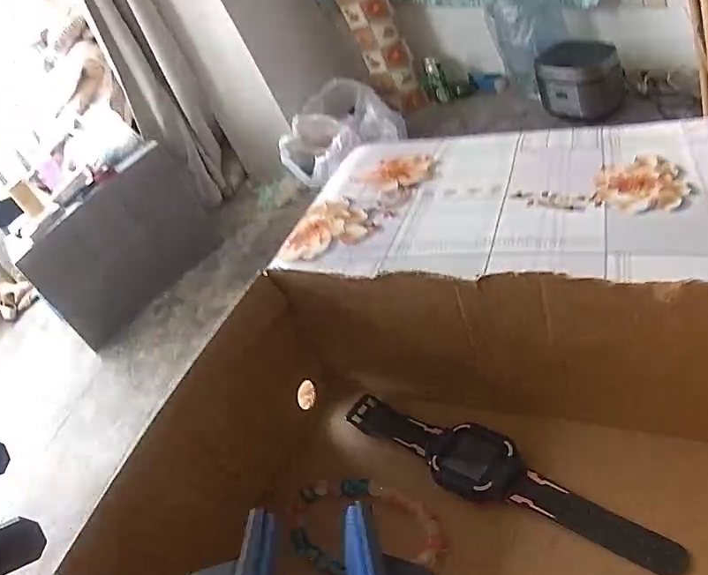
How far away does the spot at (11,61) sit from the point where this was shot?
2070 millimeters from the camera.

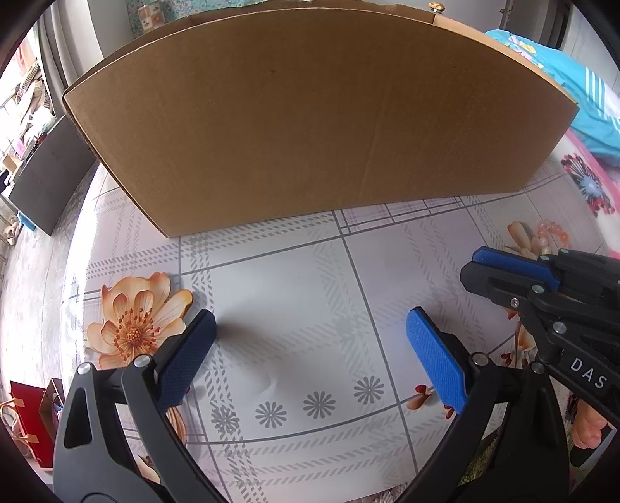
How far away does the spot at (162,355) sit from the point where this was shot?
68 millimeters from the camera.

